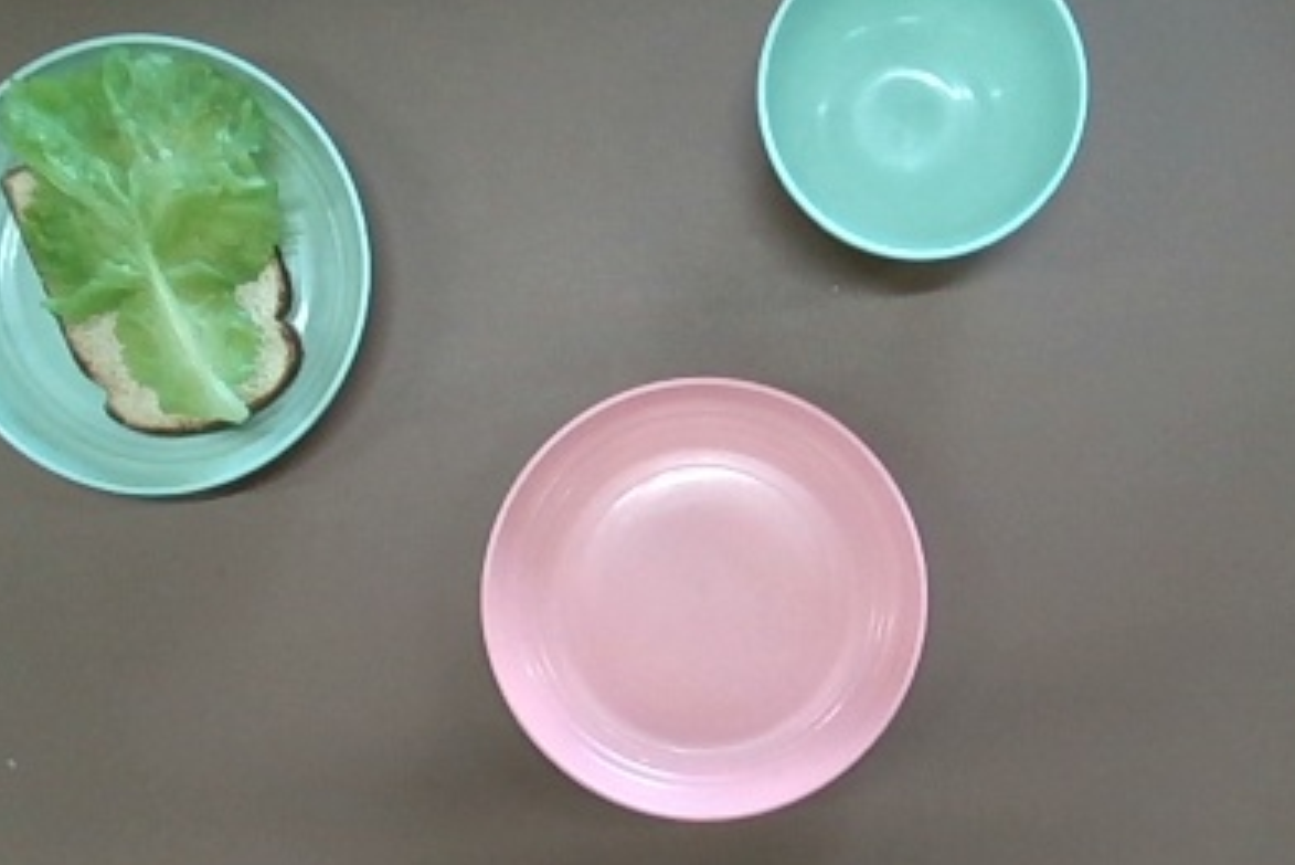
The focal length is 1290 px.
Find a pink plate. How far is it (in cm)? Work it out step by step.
Position in the image: (703, 591)
Opposite edges: (549, 444), (858, 753)
Span in the image = √((858 − 549)² + (753 − 444)²) = 437 px
Actual span ≈ 19.4 cm
Depth = focal length × actual span / span in the image = 1290 × 19.4 / 437 = 57.3 cm
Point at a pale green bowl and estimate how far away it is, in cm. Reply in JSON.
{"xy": [925, 77], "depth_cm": 55.9}
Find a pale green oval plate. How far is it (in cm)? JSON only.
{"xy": [4, 352], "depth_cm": 57.9}
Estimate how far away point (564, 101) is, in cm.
57.6
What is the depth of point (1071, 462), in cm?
58.5
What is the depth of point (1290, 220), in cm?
57.2
